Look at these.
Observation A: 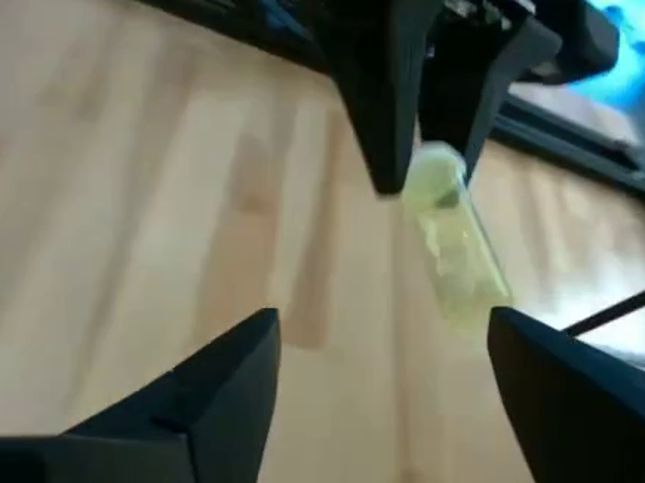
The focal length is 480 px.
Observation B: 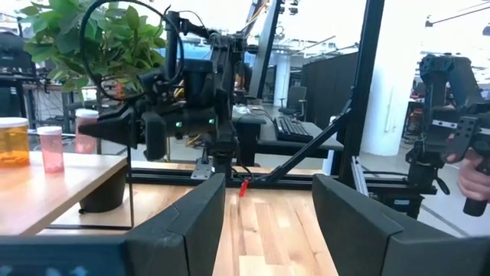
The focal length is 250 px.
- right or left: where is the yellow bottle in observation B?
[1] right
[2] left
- 2
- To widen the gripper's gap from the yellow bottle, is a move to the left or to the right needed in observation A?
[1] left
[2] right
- 1
